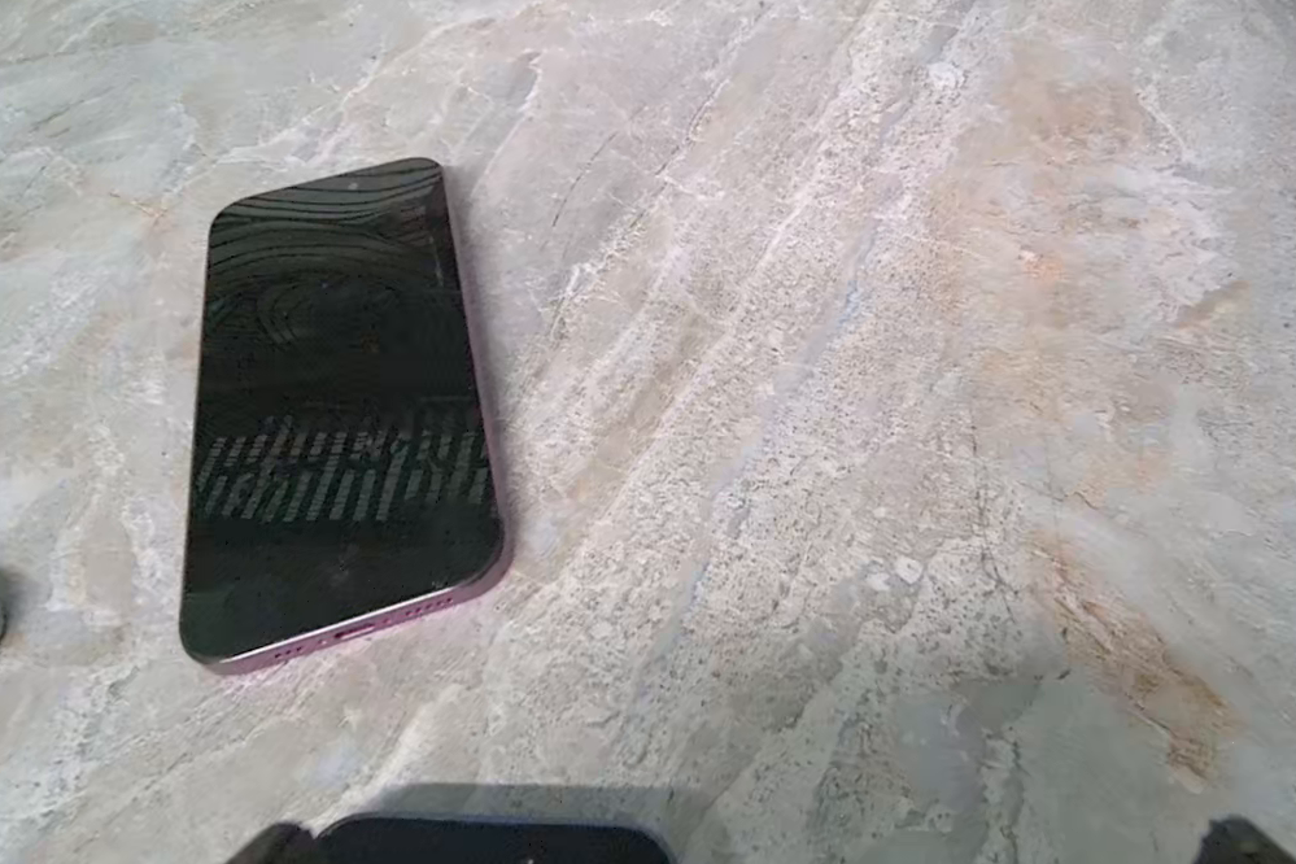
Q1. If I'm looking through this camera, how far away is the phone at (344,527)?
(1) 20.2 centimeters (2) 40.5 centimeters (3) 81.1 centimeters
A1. (1)

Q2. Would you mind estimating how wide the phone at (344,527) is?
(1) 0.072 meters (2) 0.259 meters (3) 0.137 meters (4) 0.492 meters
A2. (1)

